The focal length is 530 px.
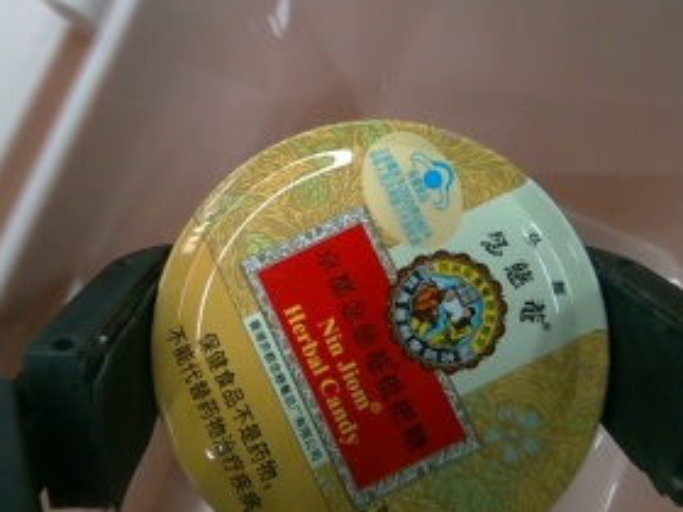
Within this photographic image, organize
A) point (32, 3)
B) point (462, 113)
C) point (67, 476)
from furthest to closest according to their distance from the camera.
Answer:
point (32, 3) > point (462, 113) > point (67, 476)

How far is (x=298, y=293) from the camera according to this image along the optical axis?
0.250 ft

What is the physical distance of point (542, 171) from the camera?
0.169 meters

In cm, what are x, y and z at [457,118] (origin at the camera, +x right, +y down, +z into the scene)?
(3.5, -4.2, 16.1)

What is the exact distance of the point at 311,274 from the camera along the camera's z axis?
0.076 m

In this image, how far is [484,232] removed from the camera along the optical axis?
7.8 cm

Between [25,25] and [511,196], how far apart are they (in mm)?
222

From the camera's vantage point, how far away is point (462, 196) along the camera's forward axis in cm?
7.9

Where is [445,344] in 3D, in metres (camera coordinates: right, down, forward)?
(0.015, 0.013, 0.077)

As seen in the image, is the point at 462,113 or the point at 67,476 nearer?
the point at 67,476

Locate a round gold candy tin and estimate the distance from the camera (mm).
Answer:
(381, 332), 77 mm

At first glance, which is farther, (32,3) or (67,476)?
(32,3)

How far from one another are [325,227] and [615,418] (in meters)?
0.054

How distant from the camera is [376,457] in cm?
7.6

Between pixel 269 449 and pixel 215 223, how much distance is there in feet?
0.110

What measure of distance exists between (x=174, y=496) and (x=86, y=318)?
0.147 metres

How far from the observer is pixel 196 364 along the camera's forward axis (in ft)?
0.248

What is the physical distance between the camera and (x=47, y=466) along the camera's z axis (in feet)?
0.215
